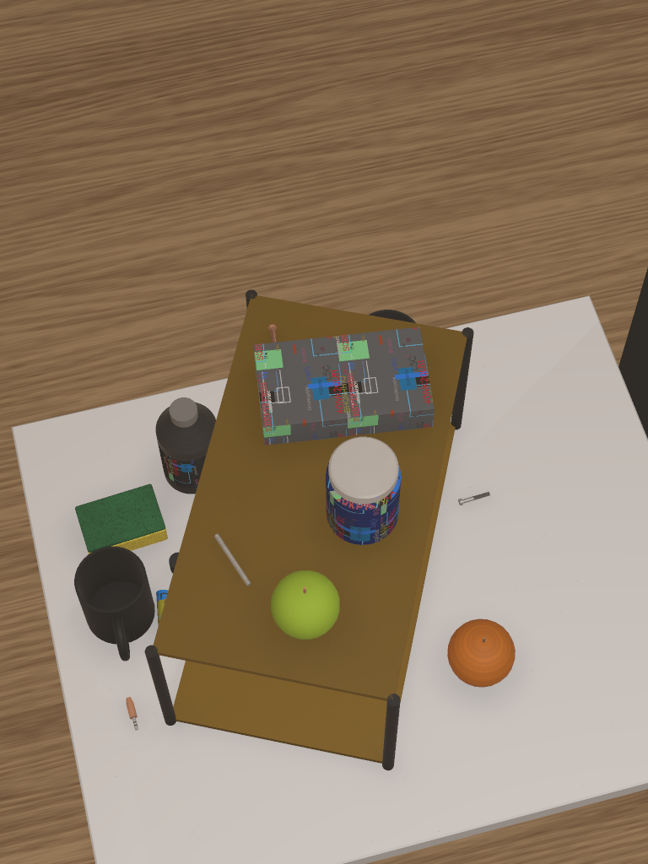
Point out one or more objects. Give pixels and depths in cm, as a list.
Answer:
- mug (112,590): 178.6 cm
- sponge (122,521): 179.4 cm

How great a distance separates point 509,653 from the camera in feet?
5.558

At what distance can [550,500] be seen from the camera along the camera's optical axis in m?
1.839

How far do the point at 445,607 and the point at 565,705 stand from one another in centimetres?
16.7

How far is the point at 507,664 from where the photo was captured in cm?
169.4

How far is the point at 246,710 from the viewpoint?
1716 millimetres

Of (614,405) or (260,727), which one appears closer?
(260,727)

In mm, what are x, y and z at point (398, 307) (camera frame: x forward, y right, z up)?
(2894, 133, 222)

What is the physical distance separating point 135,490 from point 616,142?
1.593 meters

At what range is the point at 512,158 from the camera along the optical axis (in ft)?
10.014

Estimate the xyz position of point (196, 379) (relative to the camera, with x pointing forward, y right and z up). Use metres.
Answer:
(2.826, -0.223, 0.092)

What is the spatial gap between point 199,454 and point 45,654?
0.932 meters

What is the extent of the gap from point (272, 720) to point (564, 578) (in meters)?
0.360

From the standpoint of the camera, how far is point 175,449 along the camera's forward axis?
5.781 feet

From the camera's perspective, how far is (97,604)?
1.778m

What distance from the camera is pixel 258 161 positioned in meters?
3.053

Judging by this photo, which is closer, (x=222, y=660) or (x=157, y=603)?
(x=222, y=660)
